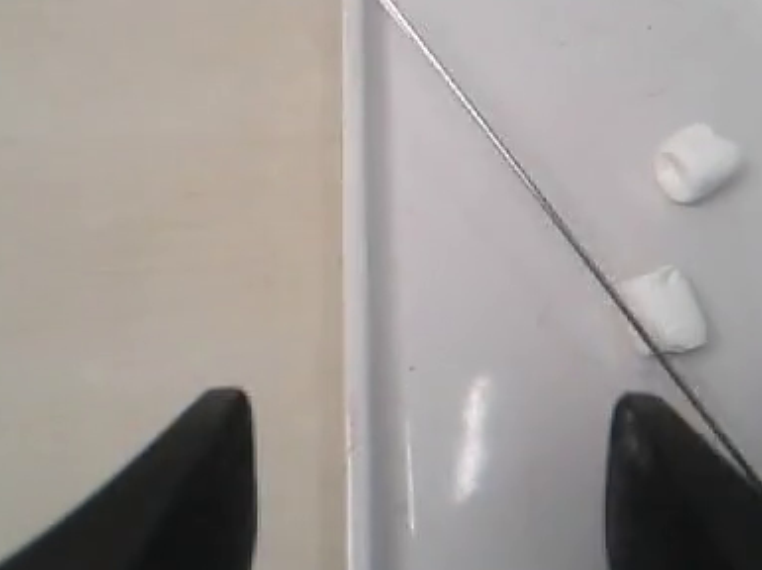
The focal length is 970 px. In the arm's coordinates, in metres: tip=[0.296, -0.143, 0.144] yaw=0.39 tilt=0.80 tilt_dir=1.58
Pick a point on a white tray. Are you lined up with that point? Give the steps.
White tray: pixel (460, 224)
Spot straight below the gripper: (217, 521)
Gap right in the picture ≈ 0.070 m
Gap up in the picture ≈ 0.091 m
Picture right, in the arm's axes = (cos(yaw), sin(yaw)) = (cos(0.39), sin(0.39)) = (0.925, 0.380)
Picture up, in the arm's axes = (-sin(yaw), cos(yaw)) = (-0.380, 0.925)
Move = gap right * picture right + gap up * picture up = 0.070 * (0.925, 0.380) + 0.091 * (-0.380, 0.925) = (0.030, 0.111) m
Target = tip + move = (0.296, -0.143) + (0.030, 0.111) = (0.326, -0.032) m
Length of the move = sqrt(0.030^2 + 0.111^2) = 0.115 m
Lined up (within 0.02 m)? 0.115 >= 0.02, so no
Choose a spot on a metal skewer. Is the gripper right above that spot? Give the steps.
Metal skewer: pixel (489, 135)
Spot straight below the gripper: (217, 521)
Gap right in the picture ≈ 0.080 m
Gap up in the picture ≈ 0.125 m
Picture right, in the arm's axes = (cos(yaw), sin(yaw)) = (cos(0.39), sin(0.39)) = (0.925, 0.380)
Picture up, in the arm's axes = (-sin(yaw), cos(yaw)) = (-0.380, 0.925)
Move = gap right * picture right + gap up * picture up = 0.080 * (0.925, 0.380) + 0.125 * (-0.380, 0.925) = (0.027, 0.146) m
Target = tip + move = (0.296, -0.143) + (0.027, 0.146) = (0.323, 0.003) m
Length of the move = sqrt(0.027^2 + 0.146^2) = 0.148 m
Lined up (within 0.02 m)? 0.148 >= 0.02, so no
